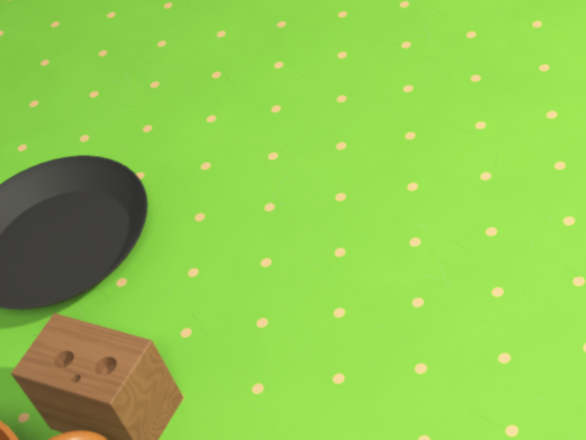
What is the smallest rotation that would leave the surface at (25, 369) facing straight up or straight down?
0°

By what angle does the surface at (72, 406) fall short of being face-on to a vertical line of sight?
90°

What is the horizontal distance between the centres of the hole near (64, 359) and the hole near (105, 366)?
3 cm

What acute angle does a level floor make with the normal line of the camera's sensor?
45°

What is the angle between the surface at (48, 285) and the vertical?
90°

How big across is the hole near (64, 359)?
1 cm

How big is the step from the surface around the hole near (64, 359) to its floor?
1 cm

